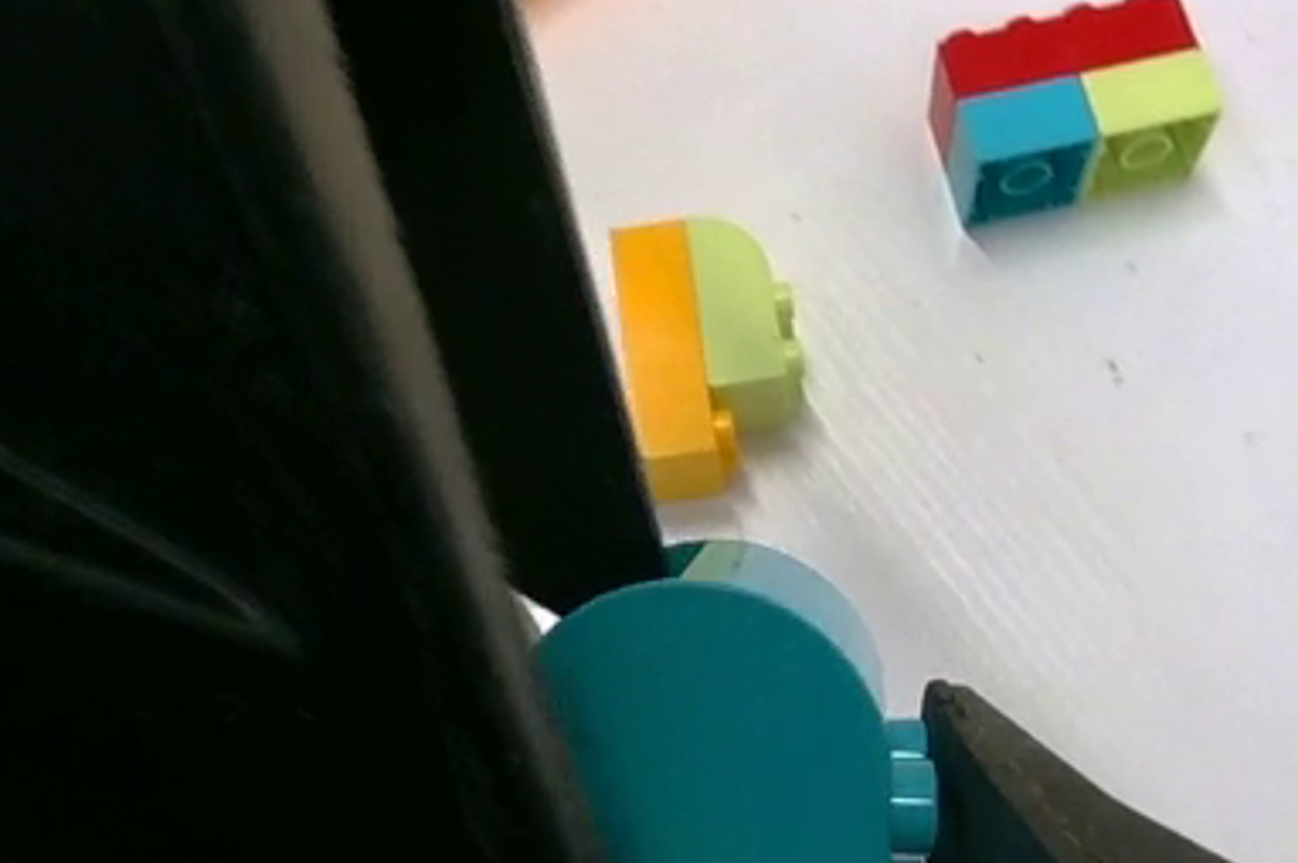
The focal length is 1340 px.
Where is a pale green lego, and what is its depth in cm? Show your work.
Location: (752, 348)
Edge pixels: (735, 226), (764, 428)
Apparent size = √((764 − 735)² + (428 − 226)²) = 204 px
Actual size ≈ 5.1 cm
Distance from the camera = focal length × actual size ÷ apparent size = 1340 × 5.1 ÷ 204 = 33.5 cm
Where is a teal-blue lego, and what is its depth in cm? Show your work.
Location: (1024, 144)
Edge pixels: (1010, 88), (1035, 208)
Apparent size = √((1035 − 1010)² + (208 − 88)²) = 123 px
Actual size ≈ 3.3 cm
Distance from the camera = focal length × actual size ÷ apparent size = 1340 × 3.3 ÷ 123 = 36.0 cm
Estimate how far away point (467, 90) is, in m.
0.129
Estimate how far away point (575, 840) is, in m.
0.075
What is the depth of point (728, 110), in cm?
38.1
